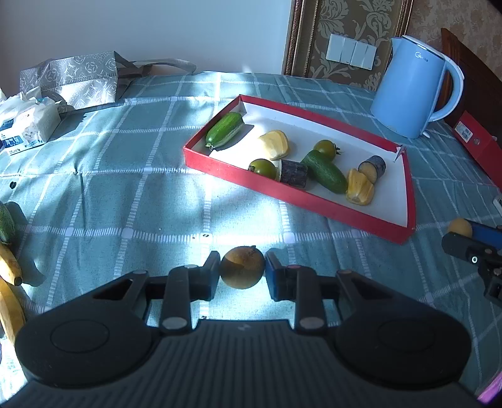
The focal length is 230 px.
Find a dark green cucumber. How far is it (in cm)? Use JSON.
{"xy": [323, 170], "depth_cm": 28.7}
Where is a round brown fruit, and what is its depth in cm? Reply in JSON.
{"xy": [243, 265], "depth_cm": 13.6}
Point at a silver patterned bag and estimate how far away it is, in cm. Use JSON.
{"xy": [82, 81], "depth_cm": 37.7}
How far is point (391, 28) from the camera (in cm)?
48.8
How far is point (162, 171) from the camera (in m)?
0.305
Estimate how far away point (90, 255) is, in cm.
21.4
